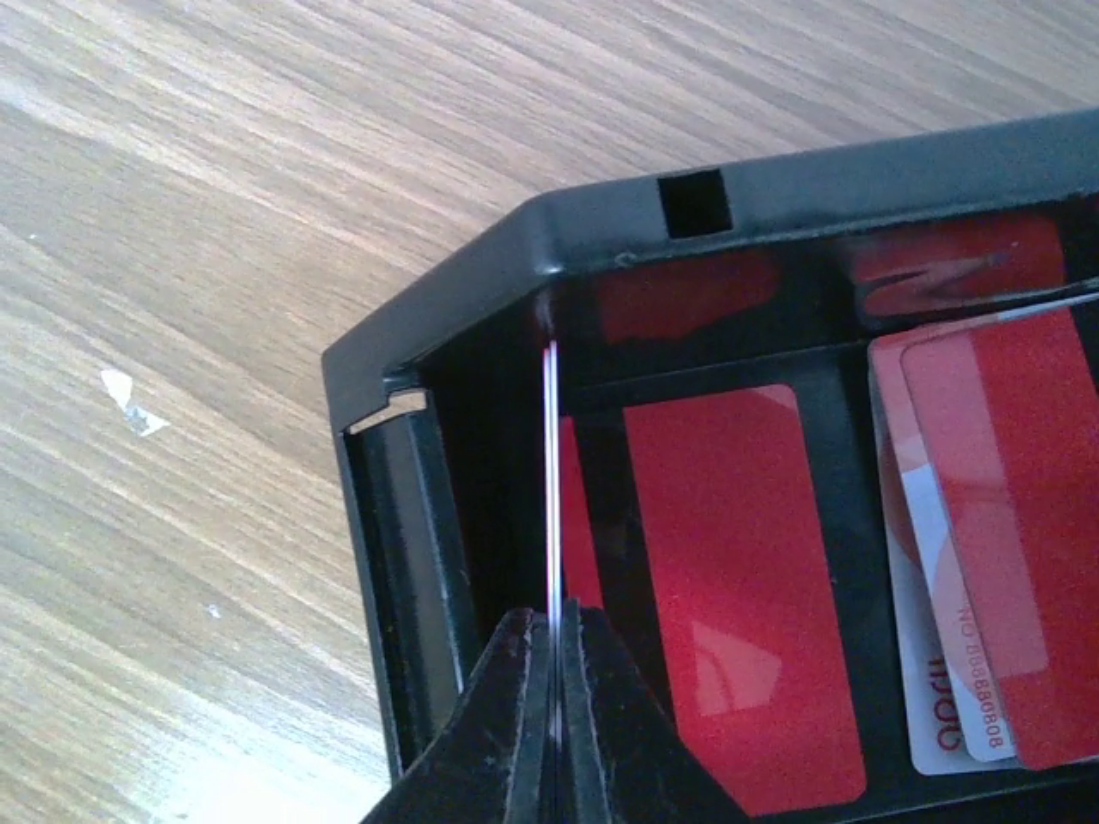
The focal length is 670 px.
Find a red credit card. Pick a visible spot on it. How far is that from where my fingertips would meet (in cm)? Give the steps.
Where the fingertips would meet: at (555, 645), depth ≈ 9.6 cm
Red credit card: at (718, 462), depth ≈ 13.9 cm
Forward = object depth − fingertip depth = 13.9 − 9.6 = 4.3 cm
Right of the fingertips ≈ 3.4 cm
Down from the fingertips ≈ -2.3 cm
Straight-line distance = √(forward² + right² + down²) = √(4.3² + 3.4² + (-2.3)²) = 5.9 cm
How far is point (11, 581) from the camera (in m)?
0.144
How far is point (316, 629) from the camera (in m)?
0.143
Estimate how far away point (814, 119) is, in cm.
15.2
